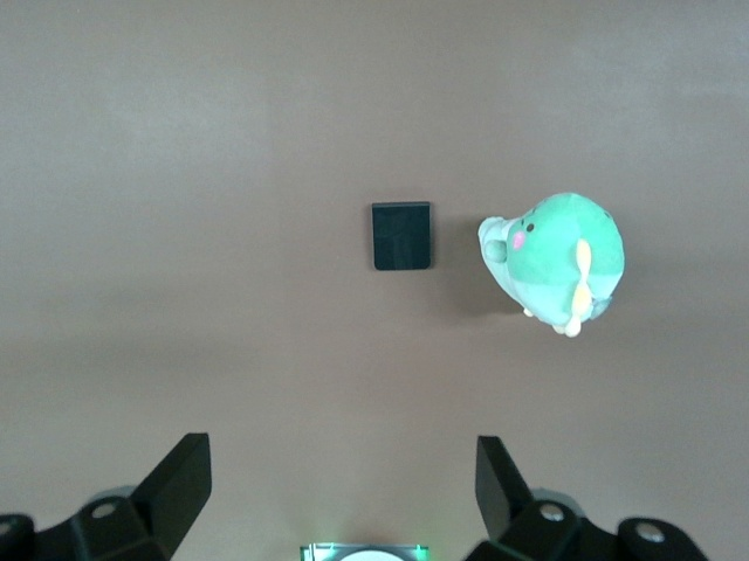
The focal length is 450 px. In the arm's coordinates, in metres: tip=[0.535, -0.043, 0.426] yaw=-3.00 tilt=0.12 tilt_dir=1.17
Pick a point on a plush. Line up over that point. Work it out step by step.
Plush: pixel (555, 257)
Going straight down, the gripper lands at: (386, 257)
Error right in the picture: about 0.154 m
Error up in the picture: about 0.027 m
Picture right, in the arm's axes = (cos(yaw), sin(yaw)) = (cos(-3.00), sin(-3.00)) = (-0.990, -0.141)
Picture up, in the arm's axes = (-sin(yaw), cos(yaw)) = (0.141, -0.990)
Move = error right * picture right + error up * picture up = 0.154 * (-0.990, -0.141) + 0.027 * (0.141, -0.990) = (-0.149, -0.048) m
New position = tip + move = (0.535, -0.043) + (-0.149, -0.048) = (0.386, -0.091) m
Distance to move = sqrt((-0.149)^2 + (-0.048)^2) = 0.157 m
Lined up before the move (within 0.02 m)? 0.157 >= 0.02, so no
